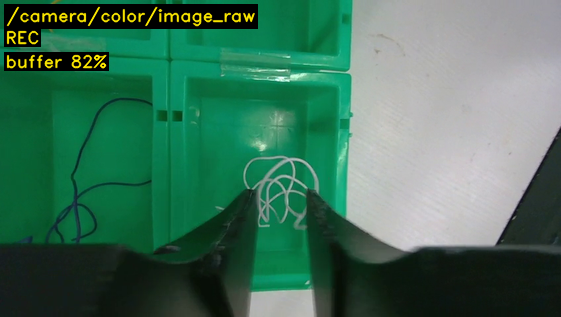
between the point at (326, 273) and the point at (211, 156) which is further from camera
the point at (211, 156)
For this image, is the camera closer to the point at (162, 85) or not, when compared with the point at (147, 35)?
yep
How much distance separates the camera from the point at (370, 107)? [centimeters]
28.5 centimetres
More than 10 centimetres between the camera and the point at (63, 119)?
yep
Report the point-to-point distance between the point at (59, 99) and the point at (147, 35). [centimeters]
8.9 centimetres
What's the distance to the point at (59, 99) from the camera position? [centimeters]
23.5 centimetres
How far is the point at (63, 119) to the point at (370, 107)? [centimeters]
27.4 centimetres
